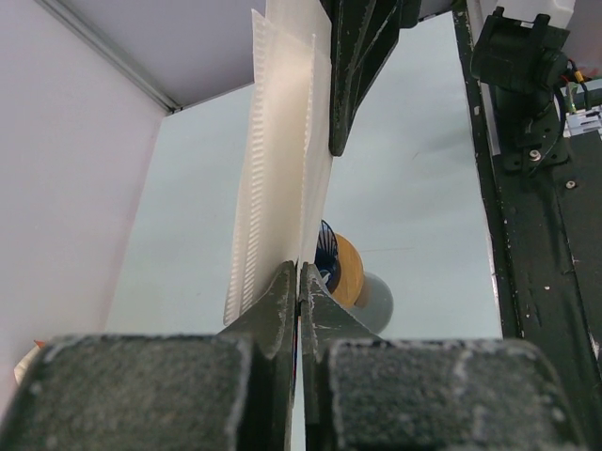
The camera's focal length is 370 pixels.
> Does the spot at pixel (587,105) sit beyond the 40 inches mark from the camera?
no
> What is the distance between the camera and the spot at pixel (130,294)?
28.9 inches
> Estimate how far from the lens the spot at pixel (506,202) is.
18.2 inches
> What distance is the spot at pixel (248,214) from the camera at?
4.5 inches
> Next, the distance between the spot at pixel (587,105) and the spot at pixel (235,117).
24.3 inches
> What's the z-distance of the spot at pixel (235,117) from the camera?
31.5 inches
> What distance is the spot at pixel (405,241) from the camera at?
20.0 inches
